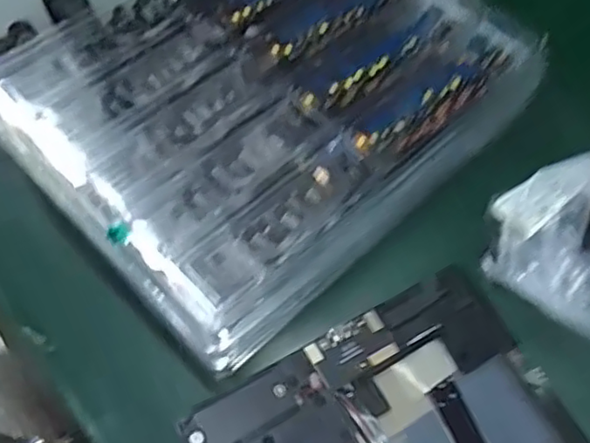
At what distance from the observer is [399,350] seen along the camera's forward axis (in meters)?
0.265

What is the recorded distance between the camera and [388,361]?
262 millimetres

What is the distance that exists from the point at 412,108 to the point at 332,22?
0.280ft

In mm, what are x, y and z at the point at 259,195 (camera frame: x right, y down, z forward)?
(-19, -13, 344)

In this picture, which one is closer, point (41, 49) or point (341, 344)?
point (341, 344)

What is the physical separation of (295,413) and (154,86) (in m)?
0.225

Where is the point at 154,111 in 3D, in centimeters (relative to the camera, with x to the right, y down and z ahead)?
(-8.1, -6.3, 37.3)

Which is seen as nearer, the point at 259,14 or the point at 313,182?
the point at 313,182

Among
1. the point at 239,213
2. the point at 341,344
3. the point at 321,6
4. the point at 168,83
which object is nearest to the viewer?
the point at 341,344

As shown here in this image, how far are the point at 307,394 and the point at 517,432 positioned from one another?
94 mm

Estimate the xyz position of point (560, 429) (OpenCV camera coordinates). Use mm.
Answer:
(116, 91, 272)

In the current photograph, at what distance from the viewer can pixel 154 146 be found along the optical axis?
37.1 cm

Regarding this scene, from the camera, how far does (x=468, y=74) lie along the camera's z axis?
397mm

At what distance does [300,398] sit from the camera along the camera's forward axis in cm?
24.3

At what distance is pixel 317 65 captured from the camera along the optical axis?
397 mm

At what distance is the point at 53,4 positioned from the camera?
451mm

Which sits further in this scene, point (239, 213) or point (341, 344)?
point (239, 213)

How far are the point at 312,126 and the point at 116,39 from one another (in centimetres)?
13.8

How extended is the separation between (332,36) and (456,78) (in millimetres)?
83

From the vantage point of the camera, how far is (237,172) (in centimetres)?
35.6

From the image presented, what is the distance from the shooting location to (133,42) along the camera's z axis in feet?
1.308

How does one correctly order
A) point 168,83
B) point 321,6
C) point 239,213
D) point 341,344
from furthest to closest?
1. point 321,6
2. point 168,83
3. point 239,213
4. point 341,344
